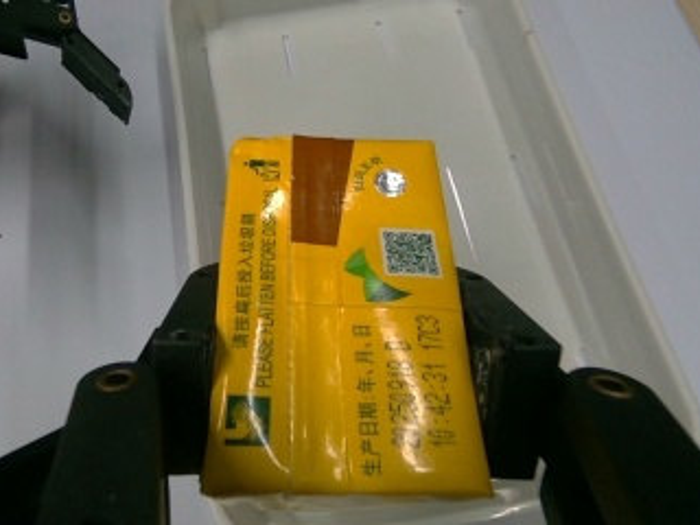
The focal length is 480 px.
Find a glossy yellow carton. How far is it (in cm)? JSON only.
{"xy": [342, 410], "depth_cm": 7.3}
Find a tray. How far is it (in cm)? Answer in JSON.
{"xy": [327, 68], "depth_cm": 30.8}
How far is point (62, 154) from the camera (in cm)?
29.7
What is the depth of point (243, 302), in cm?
8.1
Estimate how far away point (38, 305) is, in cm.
26.4
